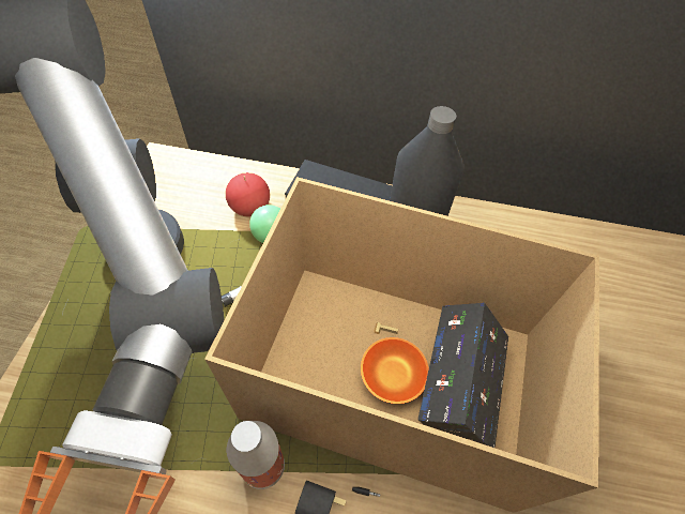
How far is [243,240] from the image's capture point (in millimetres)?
815

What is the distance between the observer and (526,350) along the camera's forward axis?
2.348 feet

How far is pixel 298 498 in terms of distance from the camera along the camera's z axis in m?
0.596

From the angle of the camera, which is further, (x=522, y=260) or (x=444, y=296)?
(x=444, y=296)

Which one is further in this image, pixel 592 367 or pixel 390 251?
pixel 390 251

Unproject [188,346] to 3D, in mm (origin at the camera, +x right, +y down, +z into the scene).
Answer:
(-164, 95, 499)

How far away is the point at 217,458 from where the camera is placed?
24.34 inches

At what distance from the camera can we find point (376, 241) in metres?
0.656

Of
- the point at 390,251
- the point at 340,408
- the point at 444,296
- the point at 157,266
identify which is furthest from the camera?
the point at 444,296

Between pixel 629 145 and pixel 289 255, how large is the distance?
2.286ft

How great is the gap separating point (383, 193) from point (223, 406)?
0.422 meters

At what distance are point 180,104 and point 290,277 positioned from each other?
57.2cm

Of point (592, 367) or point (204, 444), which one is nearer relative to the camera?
point (592, 367)

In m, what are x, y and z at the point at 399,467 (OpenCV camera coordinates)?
(0.072, 0.263, 0.585)

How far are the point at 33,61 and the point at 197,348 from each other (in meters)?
0.328

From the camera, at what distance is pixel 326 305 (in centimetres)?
74.7

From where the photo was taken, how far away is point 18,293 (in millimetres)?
1539

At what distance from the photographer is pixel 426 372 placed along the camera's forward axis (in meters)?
0.666

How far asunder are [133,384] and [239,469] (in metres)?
0.150

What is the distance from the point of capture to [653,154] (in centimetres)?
89.8

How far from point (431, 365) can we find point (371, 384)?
0.096m

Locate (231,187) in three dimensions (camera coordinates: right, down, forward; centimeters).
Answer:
(-18.8, -11.7, 79.6)

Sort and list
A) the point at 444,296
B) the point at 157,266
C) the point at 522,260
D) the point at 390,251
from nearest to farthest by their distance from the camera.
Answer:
1. the point at 157,266
2. the point at 522,260
3. the point at 390,251
4. the point at 444,296
